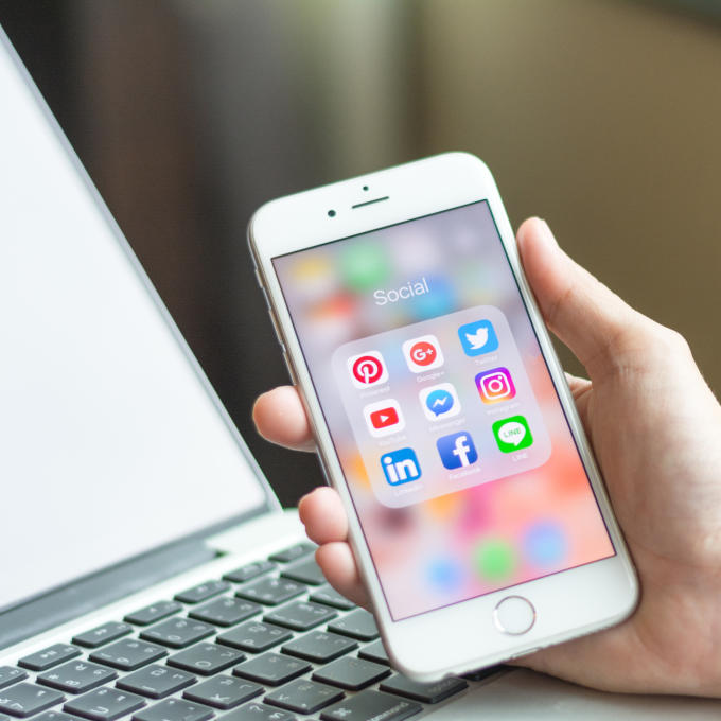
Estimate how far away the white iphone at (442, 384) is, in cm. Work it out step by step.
Edges: (359, 175), (525, 653)
Physical size across the line of sight ≈ 12.7 cm
Size in the image = sqrt((525 - 359)^2 + (653 - 175)^2) = 506 px
Focal length ≈ 3010 px
Depth = focal length * physical size / size in the image = 3010 * 12.7 / 506 = 75.5 cm
